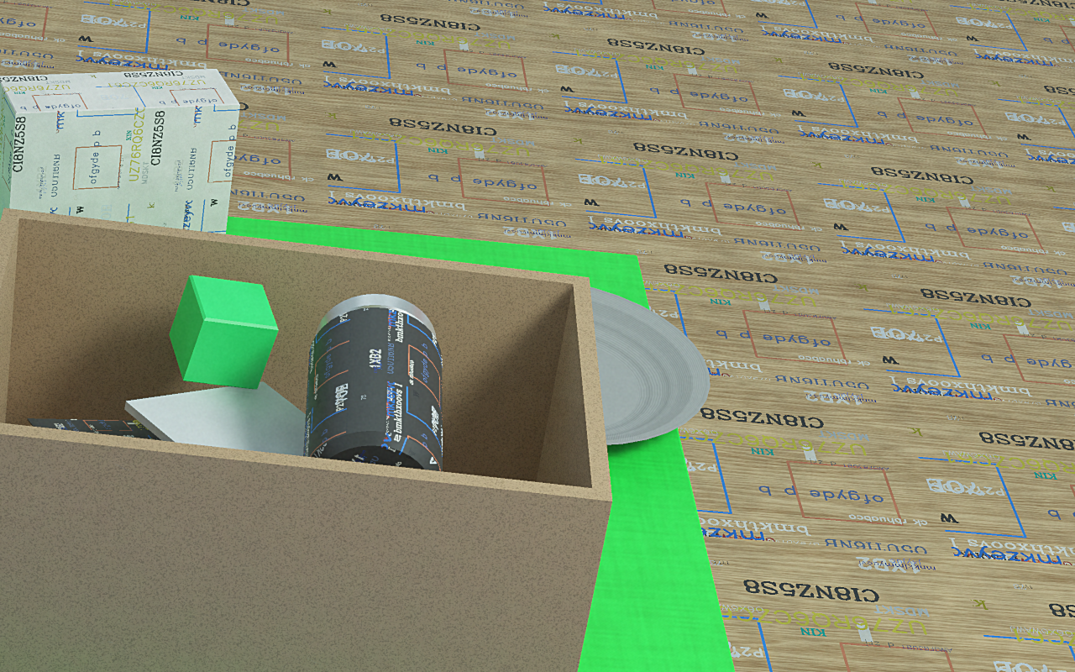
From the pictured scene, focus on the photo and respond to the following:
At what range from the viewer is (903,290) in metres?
3.750

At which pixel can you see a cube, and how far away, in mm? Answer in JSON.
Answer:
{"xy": [222, 332], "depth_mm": 1699}

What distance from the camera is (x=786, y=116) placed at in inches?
164.46

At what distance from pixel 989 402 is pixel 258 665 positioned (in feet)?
6.733

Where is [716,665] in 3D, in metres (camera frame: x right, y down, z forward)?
(0.119, 0.219, 1.814)

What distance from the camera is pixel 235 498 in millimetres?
1553

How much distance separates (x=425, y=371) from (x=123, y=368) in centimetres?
25.9

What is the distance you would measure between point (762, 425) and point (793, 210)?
0.603 m

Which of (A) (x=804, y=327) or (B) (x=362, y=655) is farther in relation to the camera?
(A) (x=804, y=327)

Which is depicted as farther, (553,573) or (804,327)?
(804,327)

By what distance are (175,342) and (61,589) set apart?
21.5 cm

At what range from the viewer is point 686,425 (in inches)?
132.20

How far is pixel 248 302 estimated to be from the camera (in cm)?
172.2

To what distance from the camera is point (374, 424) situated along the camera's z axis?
1.576 metres

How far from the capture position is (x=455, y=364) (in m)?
1.804

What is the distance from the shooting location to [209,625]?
62.92 inches

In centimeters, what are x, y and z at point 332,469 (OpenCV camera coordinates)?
(-11.6, 7.5, 154.7)

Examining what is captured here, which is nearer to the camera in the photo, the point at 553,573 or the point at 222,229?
the point at 553,573
